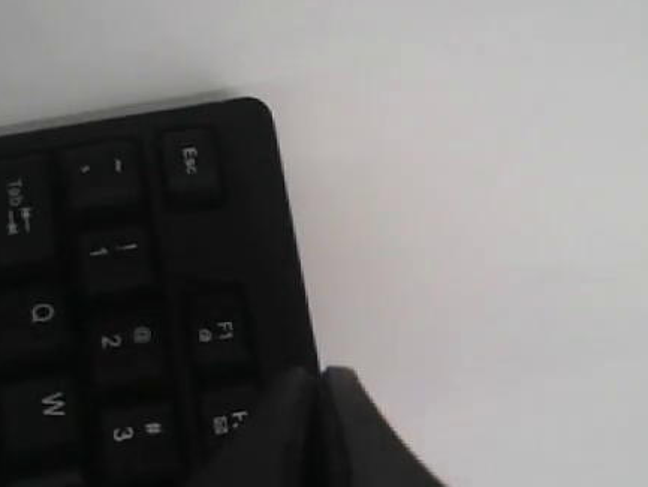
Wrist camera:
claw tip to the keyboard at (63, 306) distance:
7 cm
